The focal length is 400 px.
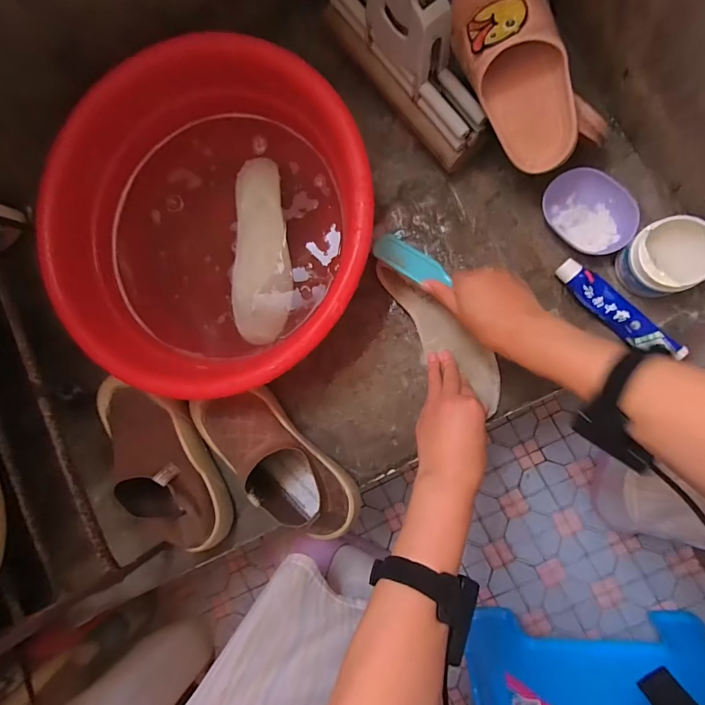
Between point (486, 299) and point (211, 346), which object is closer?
point (486, 299)

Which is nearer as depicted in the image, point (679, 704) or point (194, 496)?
point (679, 704)

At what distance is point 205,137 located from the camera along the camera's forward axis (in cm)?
52.9

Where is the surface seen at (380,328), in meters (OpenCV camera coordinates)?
(0.038, -0.032, 0.538)

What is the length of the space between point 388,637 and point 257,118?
1.873ft

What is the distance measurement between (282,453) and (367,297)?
0.769 feet

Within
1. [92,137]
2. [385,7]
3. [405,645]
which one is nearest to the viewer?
[405,645]

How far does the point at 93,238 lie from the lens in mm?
515

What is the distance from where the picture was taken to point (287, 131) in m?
0.515

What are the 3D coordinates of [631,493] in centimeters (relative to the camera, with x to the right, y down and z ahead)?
(36.2, 18.3, 52.3)

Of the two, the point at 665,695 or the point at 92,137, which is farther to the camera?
the point at 92,137

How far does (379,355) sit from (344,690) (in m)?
0.349

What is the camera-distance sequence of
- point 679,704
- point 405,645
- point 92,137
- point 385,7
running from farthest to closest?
point 92,137
point 385,7
point 679,704
point 405,645

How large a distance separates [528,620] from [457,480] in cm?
44.0

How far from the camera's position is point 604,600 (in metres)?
0.632

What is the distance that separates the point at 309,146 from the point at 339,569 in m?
0.600

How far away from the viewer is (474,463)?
400mm

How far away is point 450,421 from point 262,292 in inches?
11.01

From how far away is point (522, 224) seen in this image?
1.659ft

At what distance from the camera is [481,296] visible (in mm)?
426

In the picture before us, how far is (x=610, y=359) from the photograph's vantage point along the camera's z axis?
32.7 cm

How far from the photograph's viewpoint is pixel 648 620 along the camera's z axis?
614 millimetres

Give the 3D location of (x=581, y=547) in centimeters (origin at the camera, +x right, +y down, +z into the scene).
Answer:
(36.1, 30.7, 63.6)
